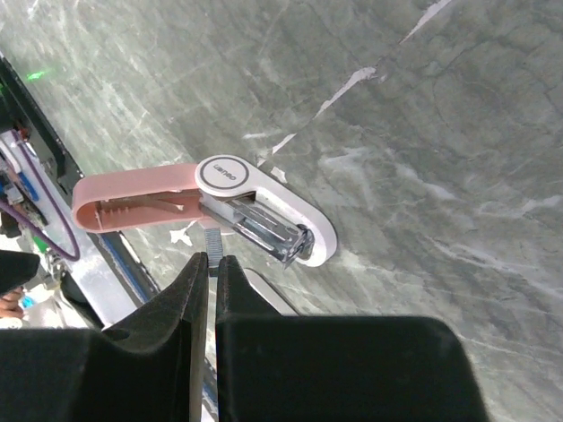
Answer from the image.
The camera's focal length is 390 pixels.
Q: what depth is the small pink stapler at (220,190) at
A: About 16.2cm.
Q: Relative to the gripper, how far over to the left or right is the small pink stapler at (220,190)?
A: Right: 0.1cm.
